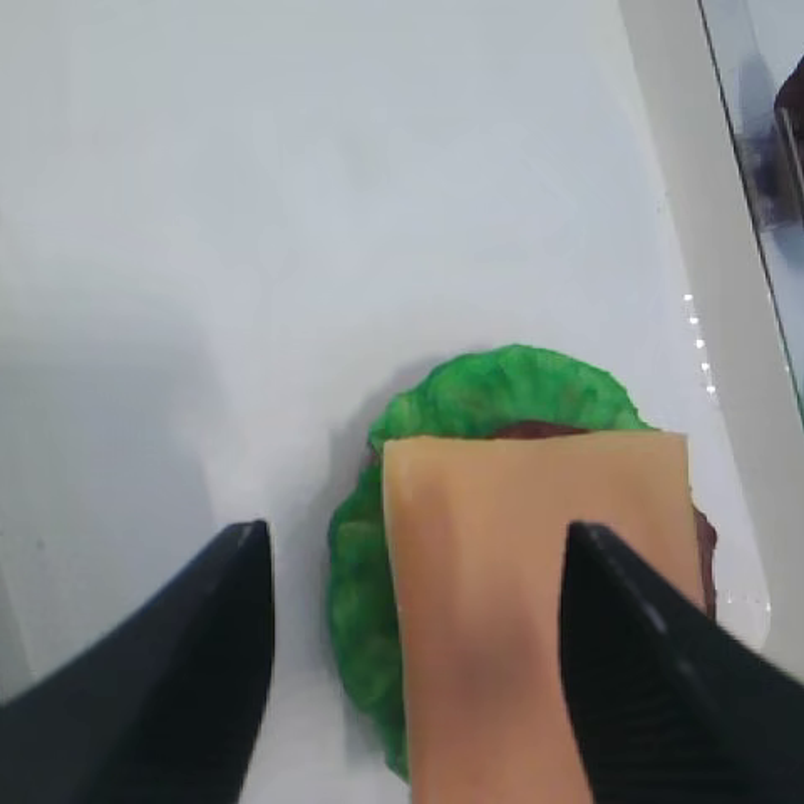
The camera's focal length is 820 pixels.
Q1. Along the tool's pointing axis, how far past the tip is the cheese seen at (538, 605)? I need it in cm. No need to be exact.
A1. 5

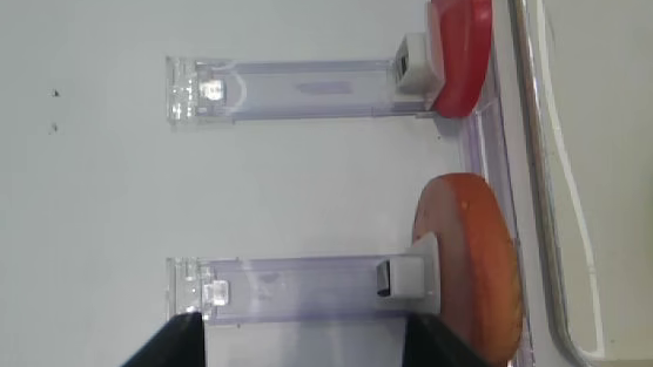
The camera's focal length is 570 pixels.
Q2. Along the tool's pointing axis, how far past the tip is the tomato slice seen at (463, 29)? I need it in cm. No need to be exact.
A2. 17

